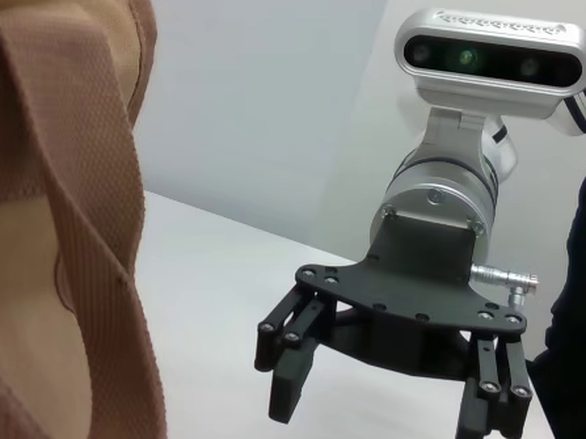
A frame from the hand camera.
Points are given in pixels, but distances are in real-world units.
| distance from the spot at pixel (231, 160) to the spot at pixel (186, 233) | 0.143 m |
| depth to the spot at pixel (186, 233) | 0.858 m |
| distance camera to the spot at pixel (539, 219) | 1.683 m |
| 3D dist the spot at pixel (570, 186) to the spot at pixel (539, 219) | 0.089 m |
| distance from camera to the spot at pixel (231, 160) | 0.964 m |
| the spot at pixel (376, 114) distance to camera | 1.547 m |
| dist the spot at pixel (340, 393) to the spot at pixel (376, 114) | 1.010 m |
